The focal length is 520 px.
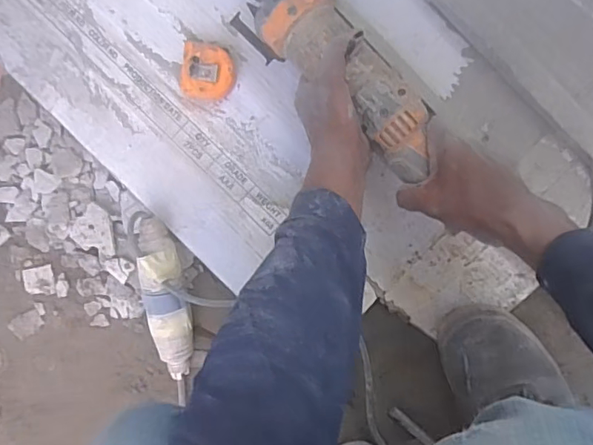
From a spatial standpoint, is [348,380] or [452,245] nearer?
[348,380]

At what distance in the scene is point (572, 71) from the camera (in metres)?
0.534

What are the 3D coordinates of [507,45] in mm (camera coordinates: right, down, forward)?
(213, -179, 534)

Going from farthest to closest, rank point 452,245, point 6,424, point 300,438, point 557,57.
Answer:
1. point 6,424
2. point 452,245
3. point 557,57
4. point 300,438

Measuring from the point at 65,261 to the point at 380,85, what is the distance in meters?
0.431

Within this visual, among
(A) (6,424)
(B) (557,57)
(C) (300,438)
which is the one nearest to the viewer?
(C) (300,438)

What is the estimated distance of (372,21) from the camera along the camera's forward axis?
0.575 meters

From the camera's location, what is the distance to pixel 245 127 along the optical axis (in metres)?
0.584

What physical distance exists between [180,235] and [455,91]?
34.7 cm

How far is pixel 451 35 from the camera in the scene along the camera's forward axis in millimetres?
572

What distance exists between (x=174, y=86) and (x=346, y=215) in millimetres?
284

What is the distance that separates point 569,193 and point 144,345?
52.7 centimetres

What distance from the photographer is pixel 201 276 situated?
24.57 inches

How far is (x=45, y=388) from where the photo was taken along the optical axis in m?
0.674

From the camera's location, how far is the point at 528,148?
565 millimetres

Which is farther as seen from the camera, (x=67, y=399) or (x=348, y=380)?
(x=67, y=399)

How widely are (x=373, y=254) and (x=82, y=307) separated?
1.202 feet

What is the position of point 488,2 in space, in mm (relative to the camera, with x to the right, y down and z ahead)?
(195, -224, 536)

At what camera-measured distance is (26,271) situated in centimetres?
64.3

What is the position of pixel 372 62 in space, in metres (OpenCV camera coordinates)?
(0.070, -0.147, 0.482)

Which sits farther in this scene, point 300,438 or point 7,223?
point 7,223

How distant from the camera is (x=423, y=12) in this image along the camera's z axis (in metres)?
0.573

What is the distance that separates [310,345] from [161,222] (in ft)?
1.064
